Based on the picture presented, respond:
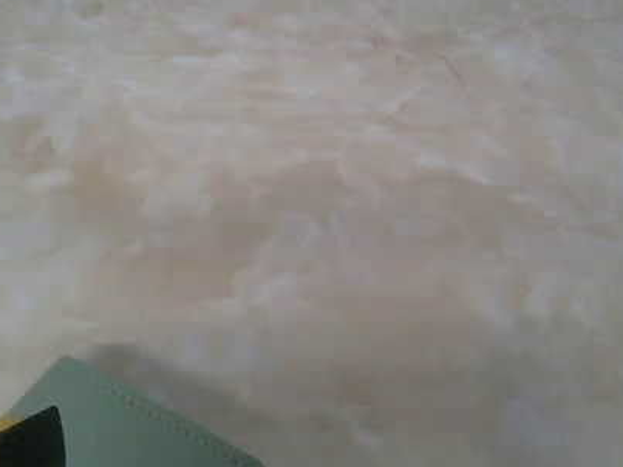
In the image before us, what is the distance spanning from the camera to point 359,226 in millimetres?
236

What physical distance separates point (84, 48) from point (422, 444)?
25.1cm

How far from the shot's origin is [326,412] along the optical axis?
189 millimetres

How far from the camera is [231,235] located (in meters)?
0.233

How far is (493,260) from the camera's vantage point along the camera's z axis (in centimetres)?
22.5

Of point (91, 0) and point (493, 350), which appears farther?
point (91, 0)

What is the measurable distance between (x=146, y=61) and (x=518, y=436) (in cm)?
24.0

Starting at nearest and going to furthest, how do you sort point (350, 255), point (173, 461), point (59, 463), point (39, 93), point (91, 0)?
1. point (59, 463)
2. point (173, 461)
3. point (350, 255)
4. point (39, 93)
5. point (91, 0)

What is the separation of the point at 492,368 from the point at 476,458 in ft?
0.100

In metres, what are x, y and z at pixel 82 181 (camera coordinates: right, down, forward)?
(-0.093, -0.021, 0.251)

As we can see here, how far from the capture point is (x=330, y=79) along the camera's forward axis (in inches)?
11.63

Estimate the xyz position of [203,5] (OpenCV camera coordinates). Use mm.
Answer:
(-60, -127, 338)

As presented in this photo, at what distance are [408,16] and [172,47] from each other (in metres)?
0.130

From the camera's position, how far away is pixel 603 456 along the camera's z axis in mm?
178

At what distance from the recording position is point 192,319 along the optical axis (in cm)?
21.0

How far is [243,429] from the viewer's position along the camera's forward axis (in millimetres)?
186

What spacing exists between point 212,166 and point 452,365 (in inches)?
5.02

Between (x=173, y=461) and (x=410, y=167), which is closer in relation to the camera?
(x=173, y=461)

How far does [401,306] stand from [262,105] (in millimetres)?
123

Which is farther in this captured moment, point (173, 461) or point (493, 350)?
point (493, 350)

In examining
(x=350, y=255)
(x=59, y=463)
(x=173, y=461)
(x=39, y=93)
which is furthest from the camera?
(x=39, y=93)

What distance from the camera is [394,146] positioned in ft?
0.870

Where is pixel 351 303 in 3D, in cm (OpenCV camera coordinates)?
(1.4, 2.5, 21.4)
